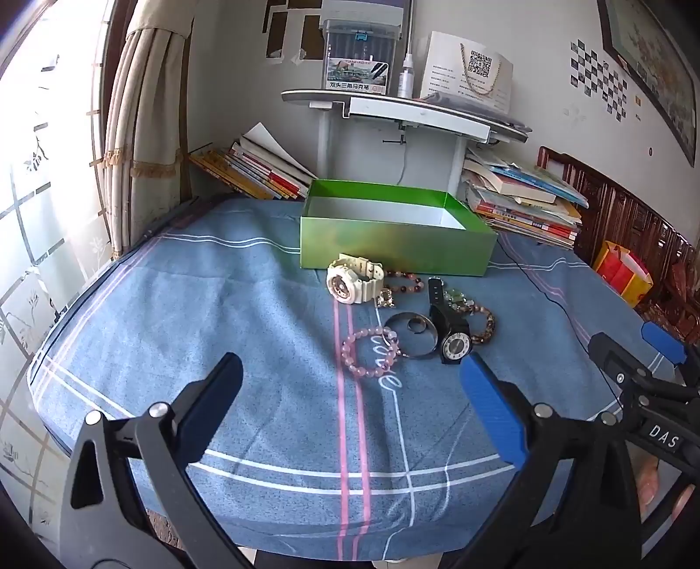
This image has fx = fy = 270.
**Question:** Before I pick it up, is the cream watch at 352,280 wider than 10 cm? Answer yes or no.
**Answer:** No

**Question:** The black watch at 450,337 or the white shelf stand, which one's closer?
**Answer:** The black watch

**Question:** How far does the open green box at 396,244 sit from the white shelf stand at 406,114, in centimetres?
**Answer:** 22.1 cm

